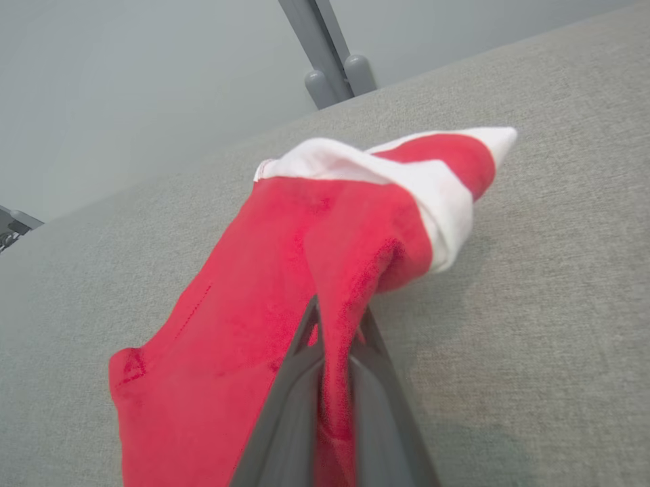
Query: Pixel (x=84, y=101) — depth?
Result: Estimated at 0.657 m.
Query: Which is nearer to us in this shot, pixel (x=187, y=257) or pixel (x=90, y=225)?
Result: Pixel (x=187, y=257) is nearer the lens.
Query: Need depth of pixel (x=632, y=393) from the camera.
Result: Pixel (x=632, y=393) sits about 0.113 m away.
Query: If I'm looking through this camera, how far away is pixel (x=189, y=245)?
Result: Looks like 0.270 m.
